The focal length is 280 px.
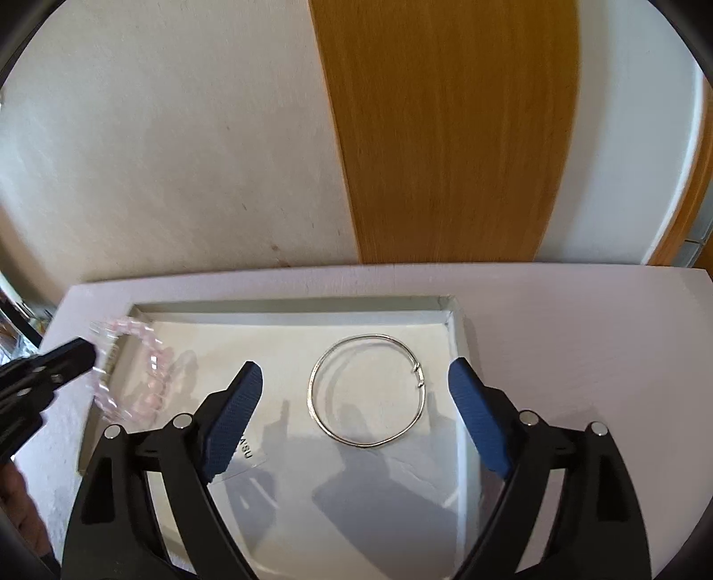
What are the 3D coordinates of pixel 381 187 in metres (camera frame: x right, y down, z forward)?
(0.018, -0.074, 0.187)

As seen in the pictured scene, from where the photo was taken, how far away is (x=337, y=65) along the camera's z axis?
12.1cm

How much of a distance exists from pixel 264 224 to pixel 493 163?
7.84 inches

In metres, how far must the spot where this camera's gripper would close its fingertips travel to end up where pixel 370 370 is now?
0.053

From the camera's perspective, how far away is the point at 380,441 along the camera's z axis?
0.149 meters

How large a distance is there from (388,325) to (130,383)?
9.79 inches

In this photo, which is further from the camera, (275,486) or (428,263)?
(428,263)

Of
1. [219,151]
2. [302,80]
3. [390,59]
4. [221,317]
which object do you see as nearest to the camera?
[390,59]

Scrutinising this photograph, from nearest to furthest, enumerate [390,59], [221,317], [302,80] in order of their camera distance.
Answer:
[390,59], [302,80], [221,317]

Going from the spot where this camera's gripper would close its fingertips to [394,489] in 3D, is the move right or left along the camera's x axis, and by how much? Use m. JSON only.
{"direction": "right", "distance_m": 0.021}

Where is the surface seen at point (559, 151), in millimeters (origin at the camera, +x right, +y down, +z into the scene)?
(144, -99, 136)

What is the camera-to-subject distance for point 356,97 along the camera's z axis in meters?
0.138

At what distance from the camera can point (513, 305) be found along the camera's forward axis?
197 mm

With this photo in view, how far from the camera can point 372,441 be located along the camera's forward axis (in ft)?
0.489

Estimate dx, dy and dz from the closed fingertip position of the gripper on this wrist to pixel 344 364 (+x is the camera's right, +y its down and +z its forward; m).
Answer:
(-0.009, 0.014, 0.056)

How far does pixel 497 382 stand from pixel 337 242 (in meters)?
0.179

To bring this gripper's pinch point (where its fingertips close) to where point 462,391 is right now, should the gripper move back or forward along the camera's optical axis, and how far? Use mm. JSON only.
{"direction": "back", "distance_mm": 30}

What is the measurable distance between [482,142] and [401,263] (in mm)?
127

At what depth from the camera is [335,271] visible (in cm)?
25.2

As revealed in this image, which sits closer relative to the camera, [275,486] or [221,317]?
[275,486]

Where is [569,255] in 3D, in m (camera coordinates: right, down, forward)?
(0.219, -0.036, 0.218)

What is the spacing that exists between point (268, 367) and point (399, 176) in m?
0.166

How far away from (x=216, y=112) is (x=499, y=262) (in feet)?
0.883

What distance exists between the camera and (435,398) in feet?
0.524

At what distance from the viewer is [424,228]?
0.689 feet

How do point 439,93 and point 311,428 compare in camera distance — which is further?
point 311,428

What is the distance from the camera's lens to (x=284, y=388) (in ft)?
0.589
